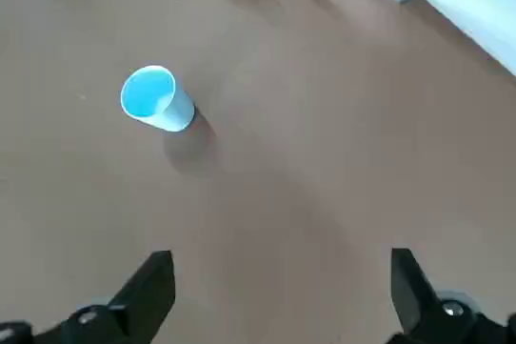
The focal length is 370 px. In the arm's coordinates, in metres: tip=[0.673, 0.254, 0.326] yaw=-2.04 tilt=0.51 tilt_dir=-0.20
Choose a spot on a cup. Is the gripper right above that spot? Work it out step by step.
Cup: at (157, 98)
Spot straight below the gripper: (339, 261)
Offset right in the image ~ -0.252 m
Offset up in the image ~ 0.223 m
Image right, in the arm's axes = (cos(yaw), sin(yaw)) = (cos(-2.04), sin(-2.04)) = (-0.452, -0.892)
Image up, in the arm's axes = (-sin(yaw), cos(yaw)) = (0.892, -0.452)
Move = offset right * image right + offset up * image up = -0.252 * (-0.452, -0.892) + 0.223 * (0.892, -0.452) = (0.313, 0.124) m
Target = tip + move = (0.673, 0.254) + (0.313, 0.124) = (0.986, 0.378) m
Distance to move = sqrt(0.313**2 + 0.124**2) = 0.337 m
Lined up (within 0.02 m)? 0.337 >= 0.02, so no
